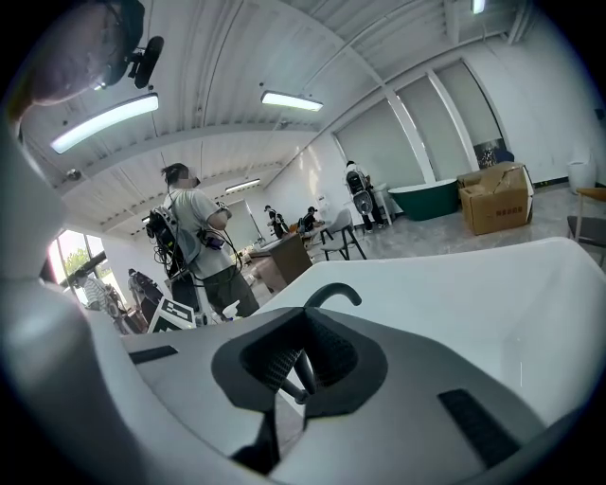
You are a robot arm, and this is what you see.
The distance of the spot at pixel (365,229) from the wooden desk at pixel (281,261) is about 87.7 in.
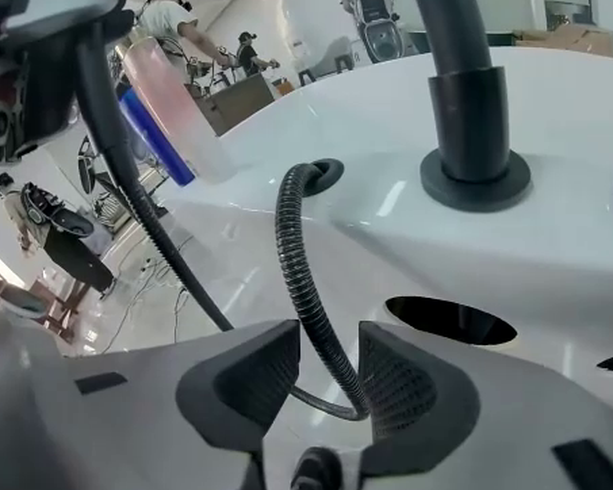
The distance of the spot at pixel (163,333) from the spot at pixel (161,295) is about 12.4 in.
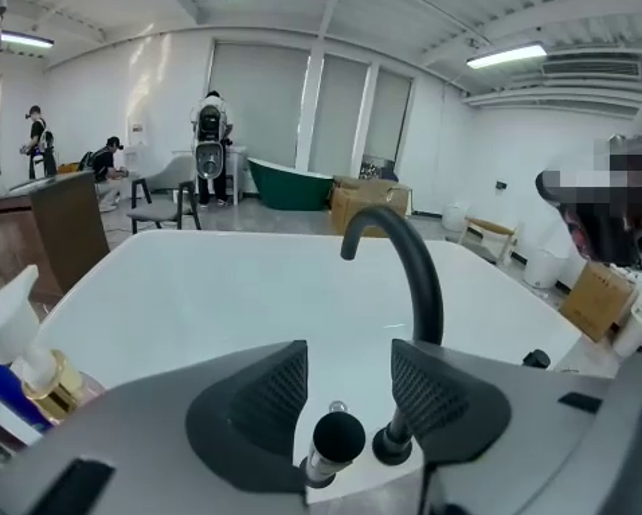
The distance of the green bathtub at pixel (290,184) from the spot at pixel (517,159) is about 147.8 in.
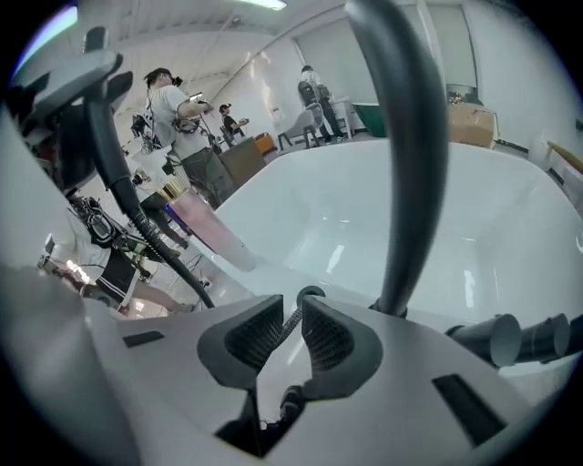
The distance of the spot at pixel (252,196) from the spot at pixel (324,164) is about 16.7 in.
